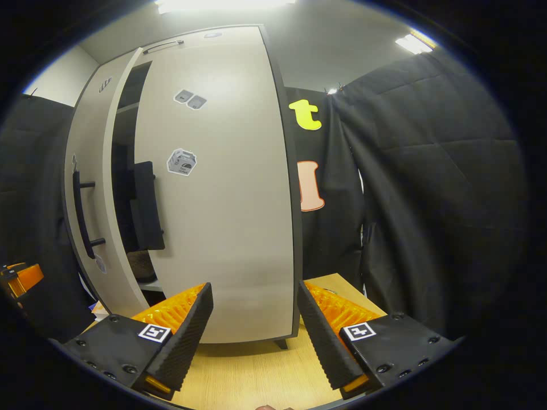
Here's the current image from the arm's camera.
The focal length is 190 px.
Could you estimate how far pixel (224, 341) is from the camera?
Roughly 30.9 cm.
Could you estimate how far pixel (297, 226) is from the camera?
Roughly 29.8 cm.
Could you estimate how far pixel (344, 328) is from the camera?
Roughly 6.5 cm.
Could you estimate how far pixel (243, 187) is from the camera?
Roughly 26.4 cm.
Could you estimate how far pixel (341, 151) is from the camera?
Roughly 97.9 cm.
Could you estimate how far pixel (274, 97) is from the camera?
Roughly 25.7 cm.
